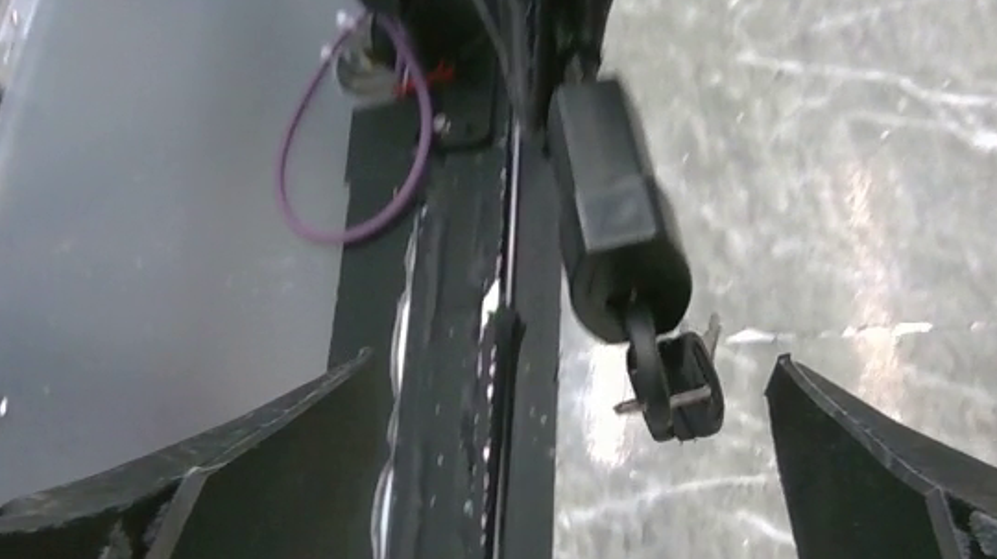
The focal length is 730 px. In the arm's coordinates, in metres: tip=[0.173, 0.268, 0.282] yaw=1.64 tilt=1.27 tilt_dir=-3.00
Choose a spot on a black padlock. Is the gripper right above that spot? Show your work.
Black padlock: pixel (619, 237)
Going straight down, the gripper lands at: (709, 504)
Gap right in the picture ≈ 0.012 m, after correcting for the viewing angle (in raw pixels, the point is left of the landing spot)
Gap up in the picture ≈ 0.028 m
Picture right, in the arm's axes = (cos(yaw), sin(yaw)) = (cos(1.64), sin(1.64)) = (-0.069, 0.998)
Picture up, in the arm's axes = (-sin(yaw), cos(yaw)) = (-0.998, -0.069)
Move = gap right × picture right + gap up × picture up = 0.012 × (-0.069, 0.998) + 0.028 × (-0.998, -0.069) = (-0.029, 0.010) m
New position = tip + move = (0.173, 0.268) + (-0.029, 0.010) = (0.144, 0.278) m
Length of the move = √((-0.029)² + 0.010²) = 0.031 m
Lined up (within 0.02 m)? 0.031 ≥ 0.02, so no
